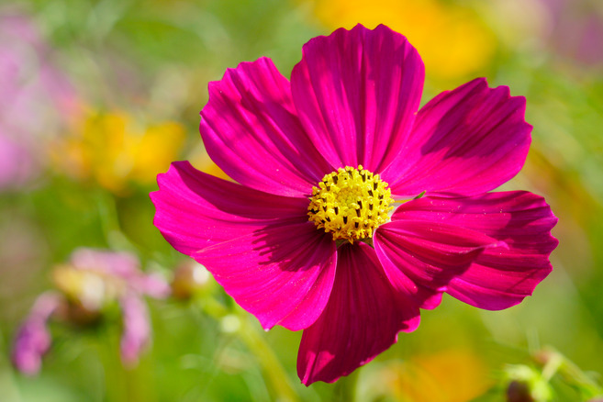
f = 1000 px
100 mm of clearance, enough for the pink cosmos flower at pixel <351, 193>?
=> Yes
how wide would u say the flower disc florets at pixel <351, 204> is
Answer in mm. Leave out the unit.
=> 16
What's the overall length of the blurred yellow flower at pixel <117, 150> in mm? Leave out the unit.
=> 38
